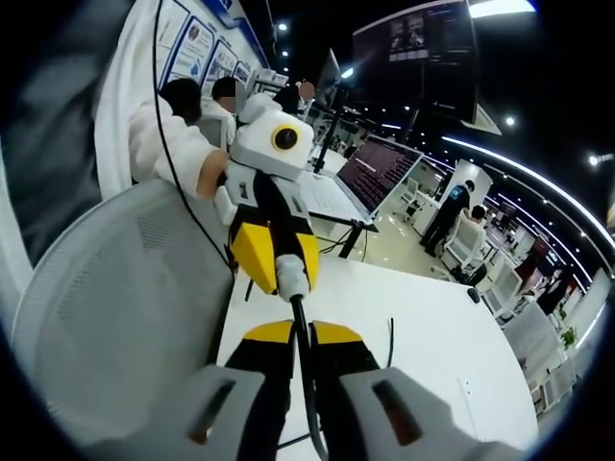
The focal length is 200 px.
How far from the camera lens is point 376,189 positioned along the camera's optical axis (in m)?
0.557

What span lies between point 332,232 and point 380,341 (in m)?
1.801

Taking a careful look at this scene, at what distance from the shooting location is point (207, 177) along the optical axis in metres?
0.226

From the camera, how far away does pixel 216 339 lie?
0.998 feet

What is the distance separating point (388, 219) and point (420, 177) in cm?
213.9

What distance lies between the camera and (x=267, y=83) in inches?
129.60

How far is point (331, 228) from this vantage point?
2150mm

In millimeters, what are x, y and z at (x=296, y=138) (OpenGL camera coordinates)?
(-11, 91, -181)

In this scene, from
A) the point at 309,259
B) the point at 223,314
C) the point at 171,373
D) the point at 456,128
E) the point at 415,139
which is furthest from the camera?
the point at 415,139

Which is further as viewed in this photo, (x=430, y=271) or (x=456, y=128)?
(x=456, y=128)

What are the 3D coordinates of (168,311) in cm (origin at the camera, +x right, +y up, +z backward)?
(-18.5, -10.5, -20.8)

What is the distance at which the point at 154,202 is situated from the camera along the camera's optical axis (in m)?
0.201

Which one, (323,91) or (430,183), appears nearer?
(323,91)

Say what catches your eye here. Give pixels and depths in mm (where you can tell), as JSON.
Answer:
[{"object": "gland", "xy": [291, 278], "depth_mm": 123}, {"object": "cable", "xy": [307, 385]}]

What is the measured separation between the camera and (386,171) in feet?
1.803

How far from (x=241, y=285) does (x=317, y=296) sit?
0.580 feet

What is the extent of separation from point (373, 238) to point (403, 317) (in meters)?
2.380

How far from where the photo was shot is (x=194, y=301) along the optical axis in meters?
0.273
